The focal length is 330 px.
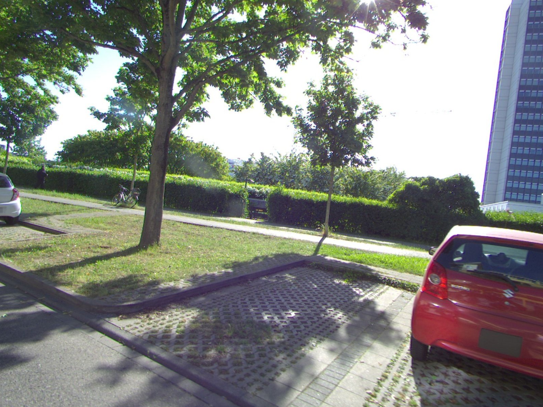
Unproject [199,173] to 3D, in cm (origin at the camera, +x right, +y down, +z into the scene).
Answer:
(-837, -340, 3917)

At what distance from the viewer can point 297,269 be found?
7.54 metres

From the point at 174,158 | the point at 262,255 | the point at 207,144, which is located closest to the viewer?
the point at 262,255

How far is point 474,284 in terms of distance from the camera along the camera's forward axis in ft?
10.2

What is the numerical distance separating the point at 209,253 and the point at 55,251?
305 cm

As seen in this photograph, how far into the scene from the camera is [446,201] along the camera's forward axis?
607 inches

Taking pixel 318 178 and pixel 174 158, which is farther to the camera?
pixel 174 158

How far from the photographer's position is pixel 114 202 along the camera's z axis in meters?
19.6

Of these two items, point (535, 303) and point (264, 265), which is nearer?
point (535, 303)

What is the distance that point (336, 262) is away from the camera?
8.04 meters

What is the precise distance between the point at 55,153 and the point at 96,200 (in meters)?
32.6

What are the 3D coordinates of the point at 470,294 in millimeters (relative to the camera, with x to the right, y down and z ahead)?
(1880, 825, 3111)

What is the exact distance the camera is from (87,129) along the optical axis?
135ft

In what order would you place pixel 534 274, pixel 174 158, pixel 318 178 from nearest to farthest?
1. pixel 534 274
2. pixel 318 178
3. pixel 174 158

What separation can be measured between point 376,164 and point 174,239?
7.42m

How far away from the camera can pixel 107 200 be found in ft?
66.9

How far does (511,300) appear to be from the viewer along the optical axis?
292cm

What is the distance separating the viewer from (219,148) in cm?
4433

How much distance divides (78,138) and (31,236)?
41378 millimetres

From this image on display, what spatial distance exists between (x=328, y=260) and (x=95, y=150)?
39800mm

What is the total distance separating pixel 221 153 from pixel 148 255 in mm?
36219

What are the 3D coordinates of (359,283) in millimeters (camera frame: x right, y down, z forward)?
(1813, 1568, 6791)

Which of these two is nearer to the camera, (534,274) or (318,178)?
(534,274)
